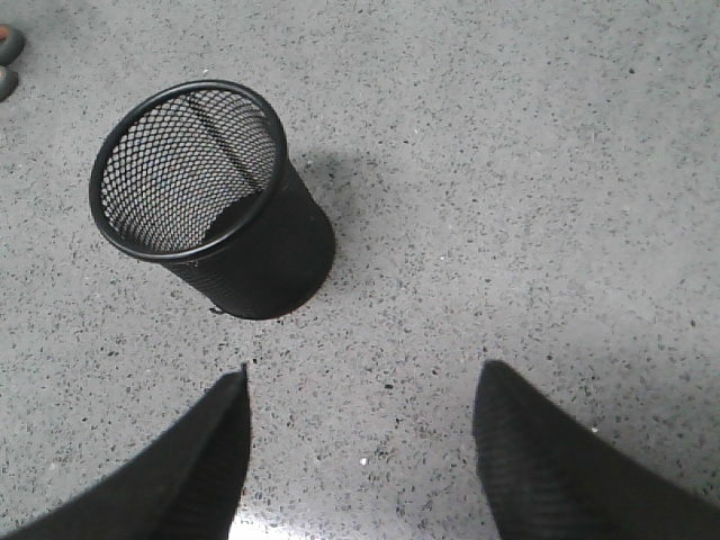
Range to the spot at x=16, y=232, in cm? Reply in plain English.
36.4cm.
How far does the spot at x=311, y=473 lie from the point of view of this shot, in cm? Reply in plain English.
Around 26.7cm.
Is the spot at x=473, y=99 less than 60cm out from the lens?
yes
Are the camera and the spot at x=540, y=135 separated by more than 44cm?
no
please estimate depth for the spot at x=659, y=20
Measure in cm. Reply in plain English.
Estimated at 32.8cm.
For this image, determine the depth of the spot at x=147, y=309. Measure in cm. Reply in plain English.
I'd say 32.2cm.
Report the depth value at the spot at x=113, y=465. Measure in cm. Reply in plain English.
Estimated at 28.9cm.
